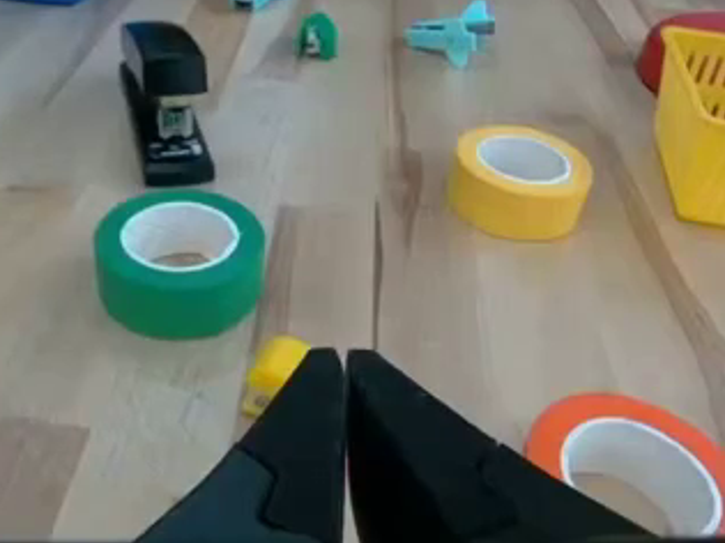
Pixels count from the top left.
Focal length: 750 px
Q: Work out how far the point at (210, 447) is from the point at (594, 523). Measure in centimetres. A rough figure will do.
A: 18
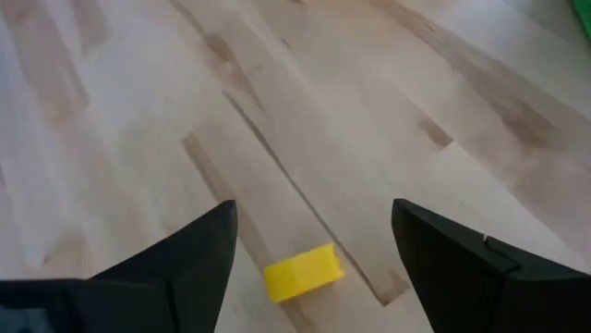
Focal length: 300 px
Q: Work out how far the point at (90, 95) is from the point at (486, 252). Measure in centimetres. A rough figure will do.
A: 28
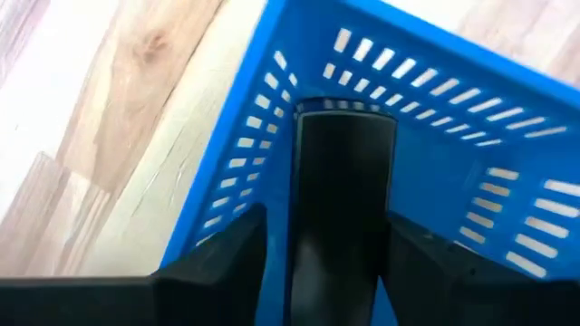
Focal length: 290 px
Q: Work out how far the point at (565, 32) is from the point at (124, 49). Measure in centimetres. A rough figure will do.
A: 20
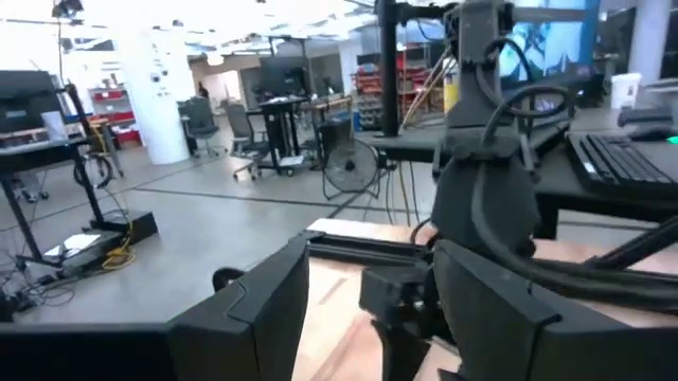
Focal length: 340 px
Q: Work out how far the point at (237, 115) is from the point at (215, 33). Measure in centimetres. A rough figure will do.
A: 139
